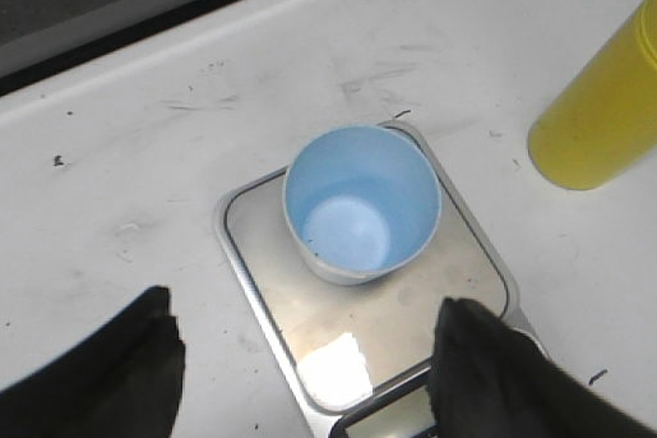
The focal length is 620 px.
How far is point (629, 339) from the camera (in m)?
0.40
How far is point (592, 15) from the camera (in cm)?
48.9
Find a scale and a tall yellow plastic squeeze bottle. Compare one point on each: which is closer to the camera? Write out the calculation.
Scale: at (352, 347), depth ≈ 35.4 cm
Tall yellow plastic squeeze bottle: at (656, 74), depth ≈ 30.7 cm
Depths: 30.7 < 35.4
Closer: tall yellow plastic squeeze bottle
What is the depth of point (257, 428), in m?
0.37
